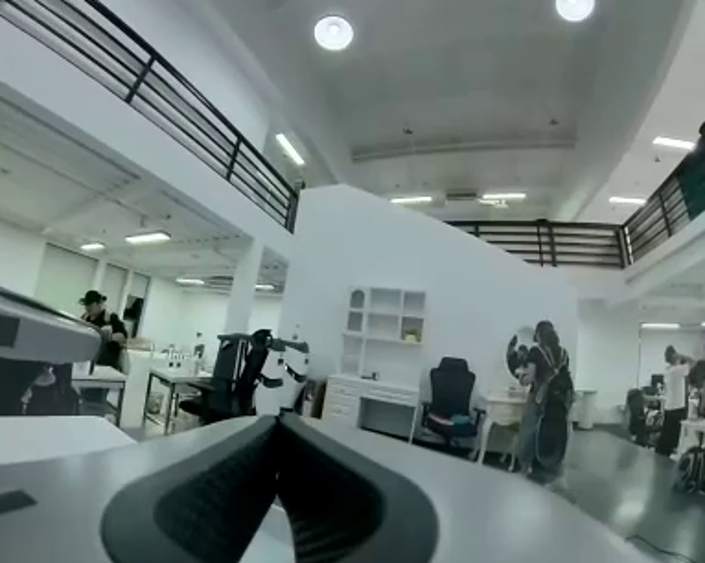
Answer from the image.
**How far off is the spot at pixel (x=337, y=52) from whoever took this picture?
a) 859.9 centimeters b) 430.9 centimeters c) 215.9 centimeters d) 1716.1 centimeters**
b

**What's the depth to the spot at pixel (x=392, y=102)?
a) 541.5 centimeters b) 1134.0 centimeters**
a

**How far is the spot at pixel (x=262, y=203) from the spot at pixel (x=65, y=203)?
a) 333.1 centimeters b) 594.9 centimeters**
a

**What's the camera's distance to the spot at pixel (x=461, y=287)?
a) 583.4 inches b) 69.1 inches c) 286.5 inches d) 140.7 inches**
d

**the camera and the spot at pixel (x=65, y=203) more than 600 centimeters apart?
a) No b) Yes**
a

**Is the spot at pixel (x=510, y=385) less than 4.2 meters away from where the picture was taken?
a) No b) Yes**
b

